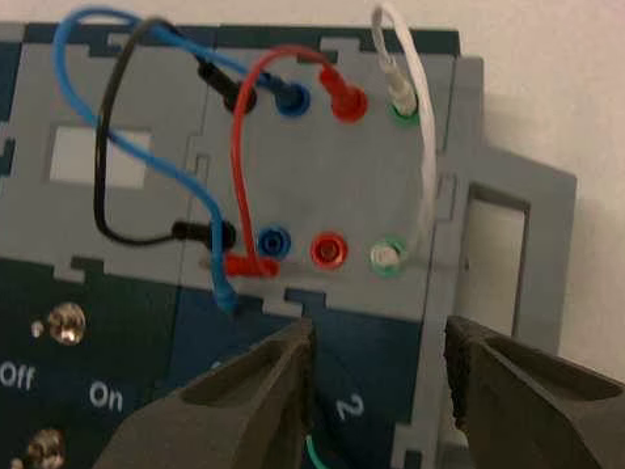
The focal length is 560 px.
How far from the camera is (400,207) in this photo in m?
0.206

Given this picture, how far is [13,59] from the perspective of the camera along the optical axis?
0.269m

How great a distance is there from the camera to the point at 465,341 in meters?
0.119

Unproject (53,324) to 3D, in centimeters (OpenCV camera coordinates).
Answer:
(-11.0, 3.8, 24.5)

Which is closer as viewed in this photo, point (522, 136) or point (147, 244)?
point (147, 244)

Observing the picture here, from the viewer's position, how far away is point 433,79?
0.678 ft

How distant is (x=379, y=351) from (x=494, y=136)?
0.140m

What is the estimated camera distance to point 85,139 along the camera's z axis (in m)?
0.254

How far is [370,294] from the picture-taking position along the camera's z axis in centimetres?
20.7

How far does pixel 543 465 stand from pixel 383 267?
125 mm

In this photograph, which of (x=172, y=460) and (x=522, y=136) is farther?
(x=522, y=136)

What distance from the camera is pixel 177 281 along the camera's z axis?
9.14 inches

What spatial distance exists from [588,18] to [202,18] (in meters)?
0.218

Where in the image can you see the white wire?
(430, 123)

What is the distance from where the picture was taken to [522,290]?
0.190 meters

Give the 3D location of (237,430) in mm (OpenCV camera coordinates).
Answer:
(-10, 28, 79)

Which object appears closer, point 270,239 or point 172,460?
point 172,460

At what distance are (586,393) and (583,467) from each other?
20 millimetres
